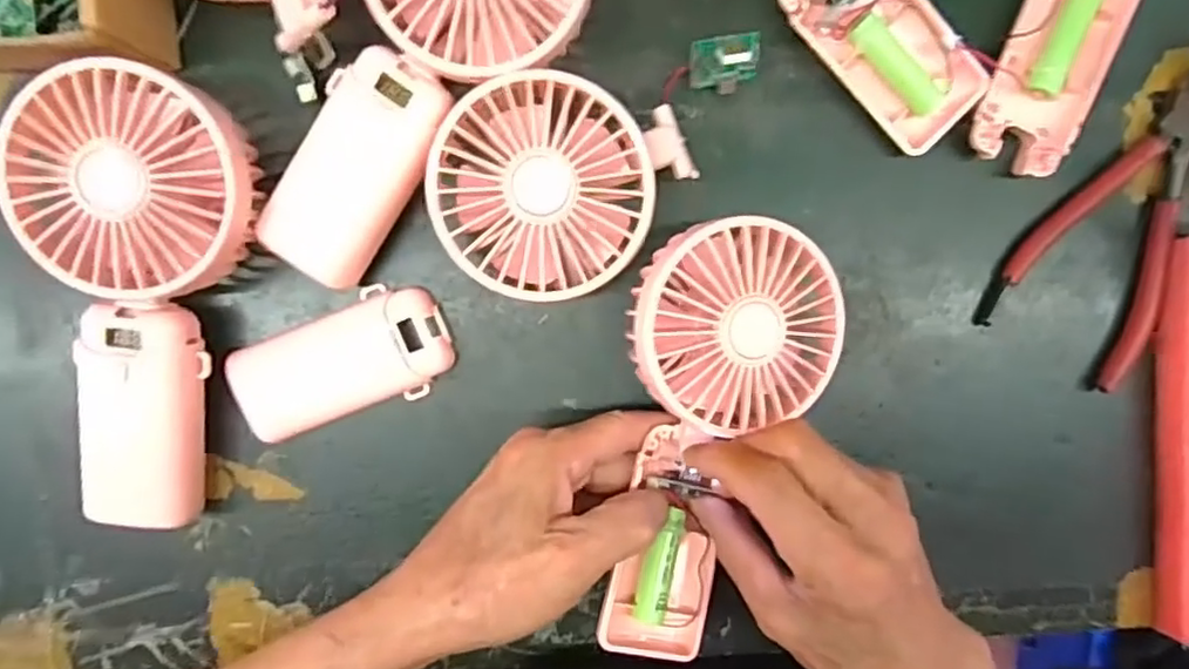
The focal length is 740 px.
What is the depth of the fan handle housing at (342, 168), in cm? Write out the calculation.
Edge pixels: (410, 61), (300, 272)
Actual span ~ 10.0 cm
Span in the image = sqrt((410 - 300)**2 + (272 - 61)**2) = 238 px
Distance from the camera = focal length * actual span / span in the image = 740 * 10.0 / 238 = 31.1 cm
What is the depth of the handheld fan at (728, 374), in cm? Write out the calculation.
Edge pixels: (742, 216), (691, 661)
Actual span ~ 18.8 cm
Span in the image = sqrt((742 - 691)**2 + (661 - 216)**2) = 448 px
Distance from the camera = focal length * actual span / span in the image = 740 * 18.8 / 448 = 31.1 cm
